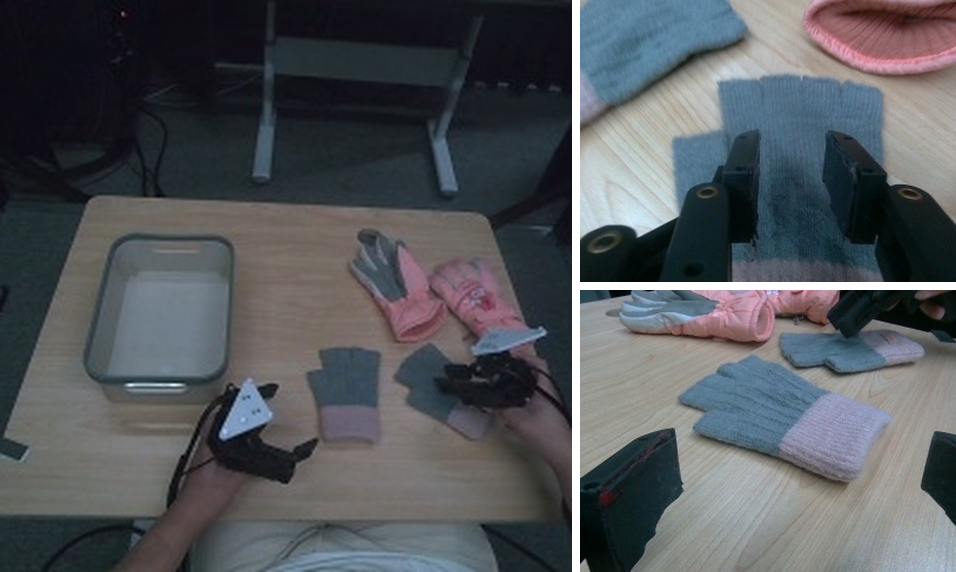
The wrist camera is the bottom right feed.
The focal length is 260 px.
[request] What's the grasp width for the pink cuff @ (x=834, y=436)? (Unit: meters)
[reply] 0.052
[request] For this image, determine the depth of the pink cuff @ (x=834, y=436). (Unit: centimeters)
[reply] 16.5
